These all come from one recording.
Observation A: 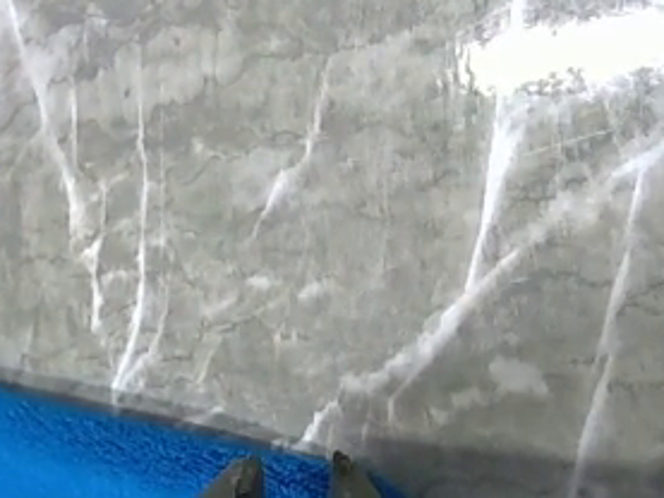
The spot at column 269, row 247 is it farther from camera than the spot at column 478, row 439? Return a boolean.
true

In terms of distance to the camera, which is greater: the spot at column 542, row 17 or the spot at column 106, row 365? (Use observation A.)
spot at column 106, row 365

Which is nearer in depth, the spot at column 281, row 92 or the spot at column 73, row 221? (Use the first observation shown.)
spot at column 281, row 92

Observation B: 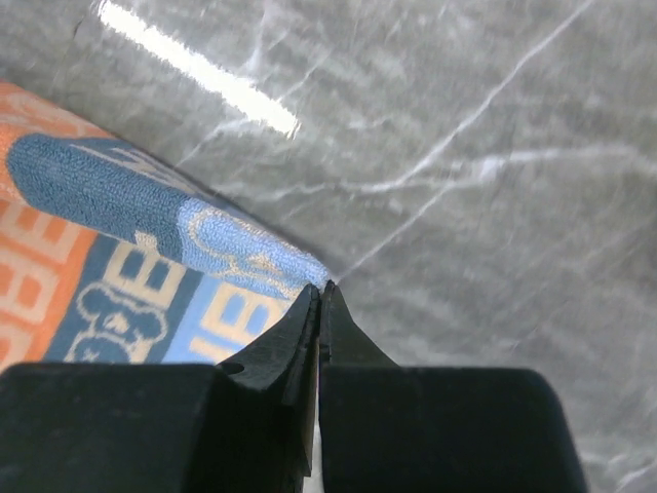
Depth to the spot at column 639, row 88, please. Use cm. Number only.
21.8

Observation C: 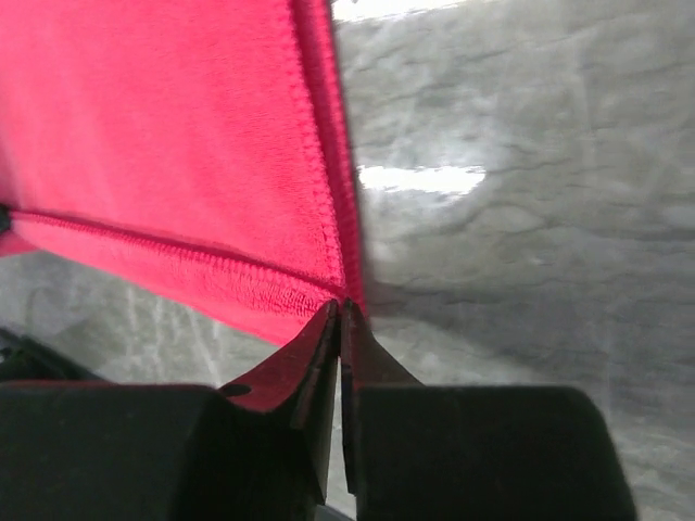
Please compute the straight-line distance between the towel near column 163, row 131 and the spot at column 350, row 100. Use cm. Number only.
9.3

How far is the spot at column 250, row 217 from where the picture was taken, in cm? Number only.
17.0

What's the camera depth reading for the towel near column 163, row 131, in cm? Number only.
17.9

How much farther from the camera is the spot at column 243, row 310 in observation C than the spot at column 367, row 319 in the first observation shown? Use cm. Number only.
4.6

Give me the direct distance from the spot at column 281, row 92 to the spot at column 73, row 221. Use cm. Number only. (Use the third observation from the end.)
7.3

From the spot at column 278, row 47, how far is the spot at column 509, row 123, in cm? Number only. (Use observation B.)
13.2

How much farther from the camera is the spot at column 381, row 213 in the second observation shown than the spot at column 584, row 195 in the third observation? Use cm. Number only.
12.2

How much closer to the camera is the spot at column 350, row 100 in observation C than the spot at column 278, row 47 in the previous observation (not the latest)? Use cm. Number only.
8.5

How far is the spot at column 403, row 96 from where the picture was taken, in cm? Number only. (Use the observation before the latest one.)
21.9

